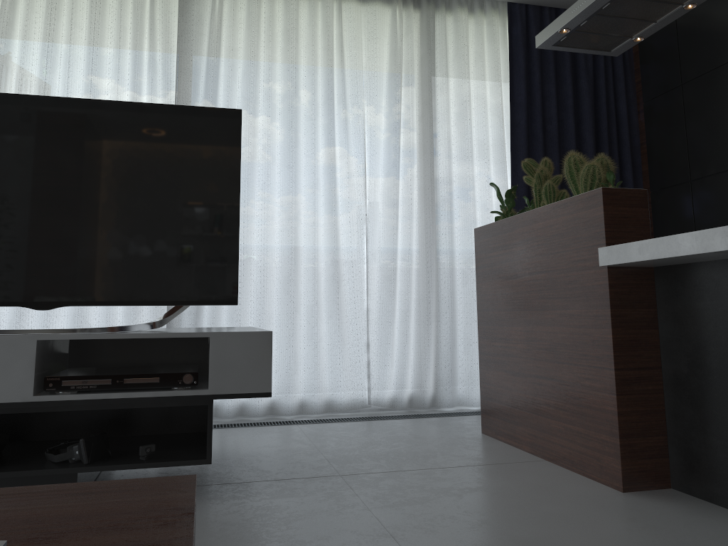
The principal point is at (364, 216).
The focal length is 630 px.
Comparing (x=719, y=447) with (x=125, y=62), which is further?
(x=125, y=62)

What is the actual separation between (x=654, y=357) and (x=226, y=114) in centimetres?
167

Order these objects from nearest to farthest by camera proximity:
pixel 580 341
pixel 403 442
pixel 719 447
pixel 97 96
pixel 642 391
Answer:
pixel 719 447 → pixel 642 391 → pixel 580 341 → pixel 403 442 → pixel 97 96

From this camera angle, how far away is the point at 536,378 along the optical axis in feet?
8.08

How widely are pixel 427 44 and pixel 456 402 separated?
2.20 metres

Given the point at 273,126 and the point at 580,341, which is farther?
the point at 273,126

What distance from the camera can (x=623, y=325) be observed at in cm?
203

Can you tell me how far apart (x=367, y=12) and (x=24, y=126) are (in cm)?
239

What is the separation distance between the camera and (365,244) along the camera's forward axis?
3685 millimetres

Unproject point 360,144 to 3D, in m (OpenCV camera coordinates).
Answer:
(-0.02, -0.43, 3.76)

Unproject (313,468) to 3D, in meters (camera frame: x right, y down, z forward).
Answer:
(-0.18, 0.92, 2.28)

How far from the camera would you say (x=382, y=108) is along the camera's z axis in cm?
389

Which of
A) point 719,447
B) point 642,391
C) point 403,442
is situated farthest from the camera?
point 403,442

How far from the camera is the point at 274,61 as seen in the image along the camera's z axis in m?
3.74

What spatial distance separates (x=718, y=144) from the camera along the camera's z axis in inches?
140

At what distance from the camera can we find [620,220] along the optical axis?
82.2 inches

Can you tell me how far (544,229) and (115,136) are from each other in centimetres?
161

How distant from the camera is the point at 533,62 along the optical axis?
13.4ft

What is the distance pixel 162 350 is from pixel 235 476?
1.72 feet

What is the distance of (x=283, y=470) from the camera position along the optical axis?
2266 millimetres

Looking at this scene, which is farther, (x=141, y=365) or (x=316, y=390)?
(x=316, y=390)

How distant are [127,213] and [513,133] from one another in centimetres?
260

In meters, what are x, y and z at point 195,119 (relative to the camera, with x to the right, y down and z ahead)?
(-0.60, -0.35, 2.23)
